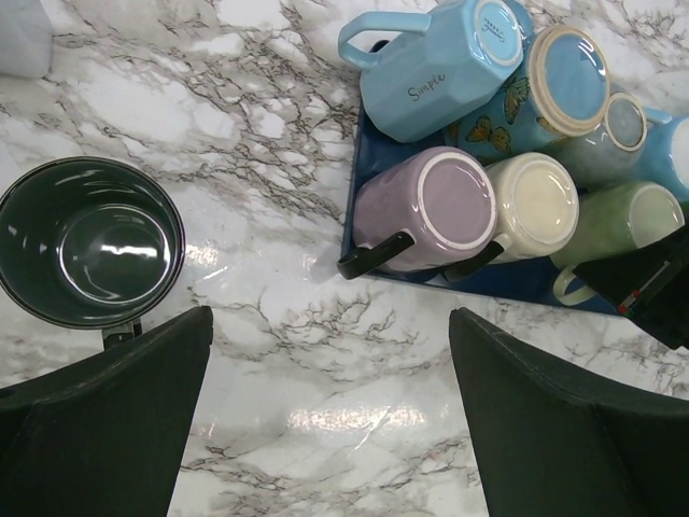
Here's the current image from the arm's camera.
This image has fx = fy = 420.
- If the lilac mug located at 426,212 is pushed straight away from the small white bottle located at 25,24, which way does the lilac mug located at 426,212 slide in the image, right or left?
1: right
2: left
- 1
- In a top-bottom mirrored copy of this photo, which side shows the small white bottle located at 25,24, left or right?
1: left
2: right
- 1
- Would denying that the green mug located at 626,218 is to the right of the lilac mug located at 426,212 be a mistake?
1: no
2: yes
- 2
